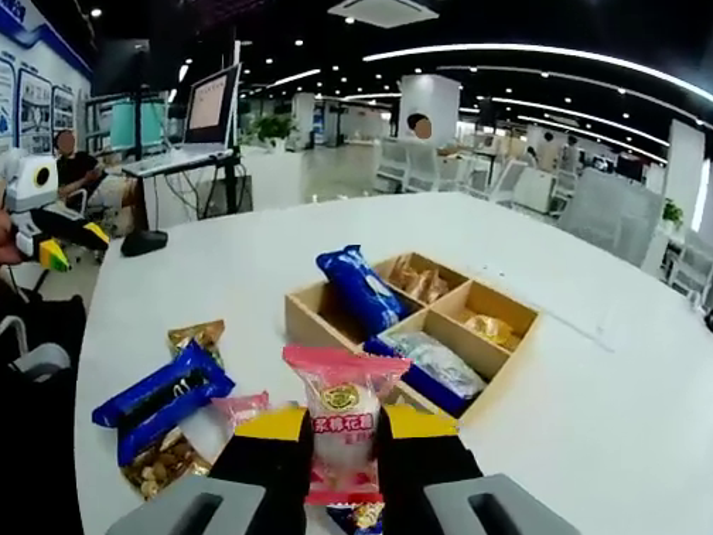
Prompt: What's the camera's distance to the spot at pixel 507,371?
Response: 0.22 m

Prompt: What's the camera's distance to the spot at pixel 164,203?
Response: 1.41 m

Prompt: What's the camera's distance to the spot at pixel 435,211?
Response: 0.81 m

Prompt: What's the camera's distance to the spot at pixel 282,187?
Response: 2.04 m

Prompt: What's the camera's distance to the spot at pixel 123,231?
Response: 2.36 m

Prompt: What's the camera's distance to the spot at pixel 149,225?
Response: 1.40 m

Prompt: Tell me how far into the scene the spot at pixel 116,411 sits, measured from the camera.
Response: 0.14 m

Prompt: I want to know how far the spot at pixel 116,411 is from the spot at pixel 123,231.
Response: 3.17 m

